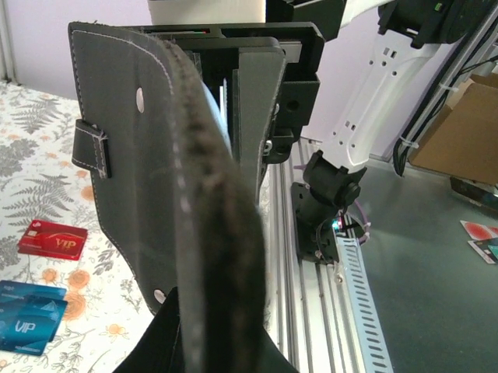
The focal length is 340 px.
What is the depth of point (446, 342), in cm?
48.7
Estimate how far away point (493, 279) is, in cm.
60.5
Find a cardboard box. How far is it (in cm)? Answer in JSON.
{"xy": [475, 140], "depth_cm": 79.6}
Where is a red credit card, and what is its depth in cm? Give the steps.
Position in the image: (54, 240)
Opposite edges: (23, 235), (83, 244)
Size in pixels = sqrt((83 - 23)**2 + (244 - 235)**2) = 61 px
Actual size ~ 8.7 cm
Distance from the camera = focal length * actual size / size in pixels = 340 * 8.7 / 61 = 48.5 cm
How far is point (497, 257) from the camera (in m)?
0.648
